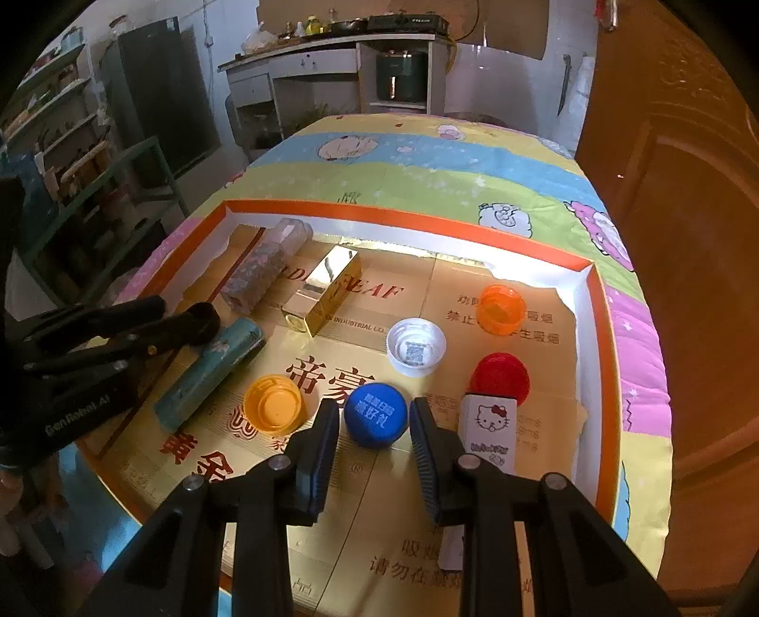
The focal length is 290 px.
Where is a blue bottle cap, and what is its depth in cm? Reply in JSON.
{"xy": [375, 414], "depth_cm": 12.6}
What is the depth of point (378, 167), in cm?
29.4
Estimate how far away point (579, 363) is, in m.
0.144
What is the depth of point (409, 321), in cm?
15.4
